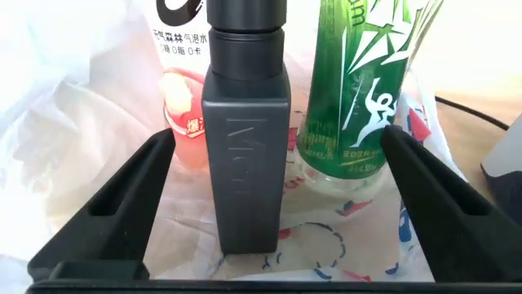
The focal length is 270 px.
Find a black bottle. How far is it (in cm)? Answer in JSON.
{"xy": [247, 85], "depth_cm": 10.0}
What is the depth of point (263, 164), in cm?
11.0
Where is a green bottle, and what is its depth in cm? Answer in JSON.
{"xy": [372, 31], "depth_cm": 12.3}
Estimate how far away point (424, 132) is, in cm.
15.5
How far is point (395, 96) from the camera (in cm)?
15.1
